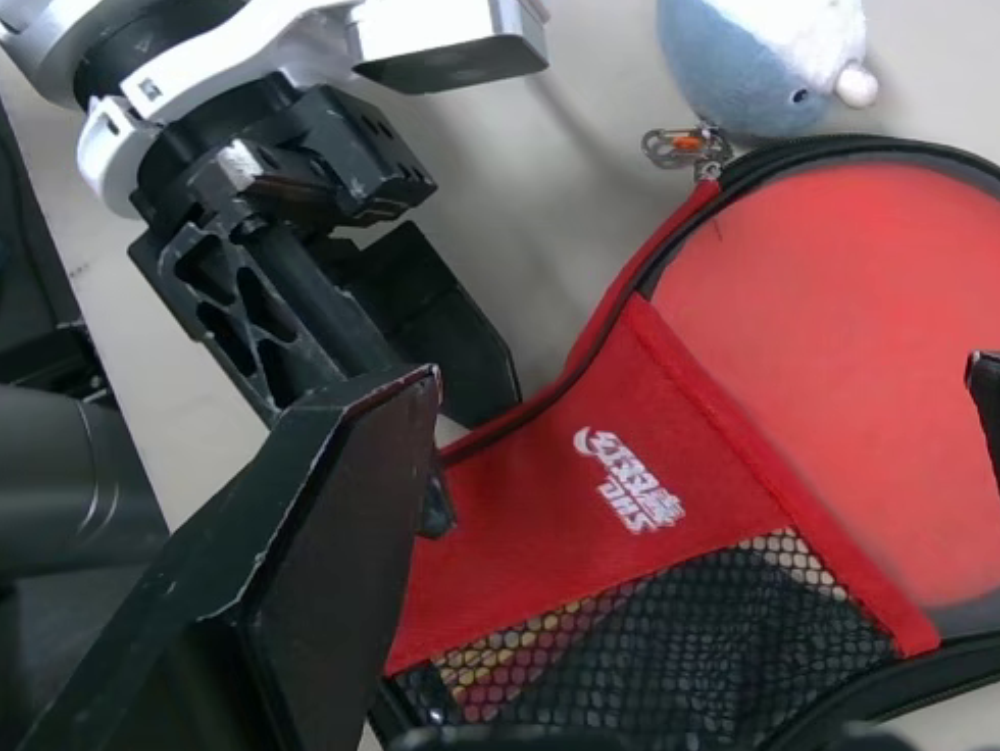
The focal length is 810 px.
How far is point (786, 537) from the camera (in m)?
0.241
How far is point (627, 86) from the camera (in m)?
0.318
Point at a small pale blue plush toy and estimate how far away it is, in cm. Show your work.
Pixel: (764, 25)
Endpoints: (659, 45), (860, 1)
Apparent size = √((860 - 659)² + (45 - 1)²) = 206 px
True size ≈ 7.4 cm
Distance from the camera = focal length × true size / apparent size = 810 × 7.4 / 206 = 29.1 cm
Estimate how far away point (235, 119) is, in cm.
17.6
